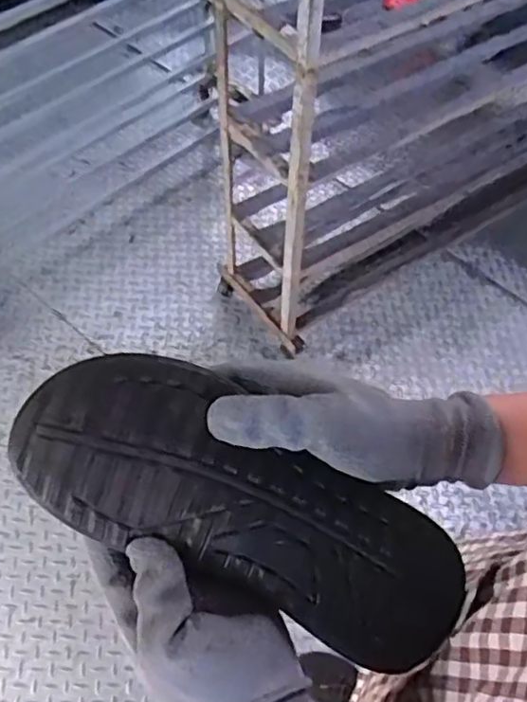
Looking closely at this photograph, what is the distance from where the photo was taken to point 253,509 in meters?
0.34

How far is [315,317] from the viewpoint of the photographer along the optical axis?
174.9 centimetres

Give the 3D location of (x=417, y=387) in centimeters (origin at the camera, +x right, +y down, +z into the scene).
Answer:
(42.2, 11.1, 170.0)

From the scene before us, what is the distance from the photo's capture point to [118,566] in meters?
0.36

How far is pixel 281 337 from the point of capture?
1647 millimetres

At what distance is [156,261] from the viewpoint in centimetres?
194.5

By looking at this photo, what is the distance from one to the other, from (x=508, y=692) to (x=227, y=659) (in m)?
0.13

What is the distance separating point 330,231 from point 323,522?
167.3 cm

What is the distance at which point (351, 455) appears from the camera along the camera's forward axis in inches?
13.46

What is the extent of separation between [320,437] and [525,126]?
1.97 metres

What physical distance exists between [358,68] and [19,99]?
104.3 centimetres

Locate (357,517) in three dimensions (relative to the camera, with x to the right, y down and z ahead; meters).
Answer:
(0.054, 0.097, 0.349)

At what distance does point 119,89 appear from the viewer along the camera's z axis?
6.974ft

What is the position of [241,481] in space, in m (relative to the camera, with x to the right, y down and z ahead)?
(-0.011, 0.075, 0.346)

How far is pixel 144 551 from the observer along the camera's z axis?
0.34 metres

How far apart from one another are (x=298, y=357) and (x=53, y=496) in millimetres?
1392

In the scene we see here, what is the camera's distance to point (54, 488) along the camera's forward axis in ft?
1.14
